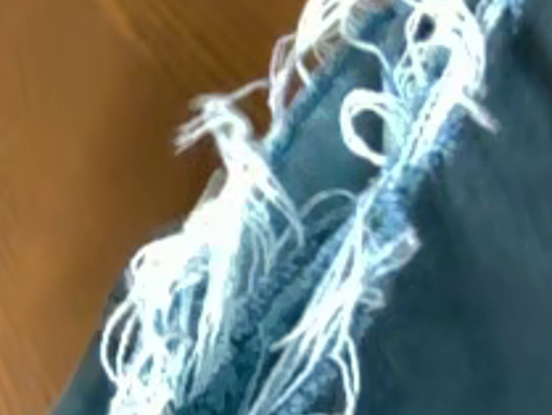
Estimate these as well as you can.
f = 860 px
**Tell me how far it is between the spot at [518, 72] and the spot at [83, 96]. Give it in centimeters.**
24

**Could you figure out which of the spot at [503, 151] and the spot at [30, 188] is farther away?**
spot at [30, 188]

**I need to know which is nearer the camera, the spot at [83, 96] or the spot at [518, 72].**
spot at [518, 72]

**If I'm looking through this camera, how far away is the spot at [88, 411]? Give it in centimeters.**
38

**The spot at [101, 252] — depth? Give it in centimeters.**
44

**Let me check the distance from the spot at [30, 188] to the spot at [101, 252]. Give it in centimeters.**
7

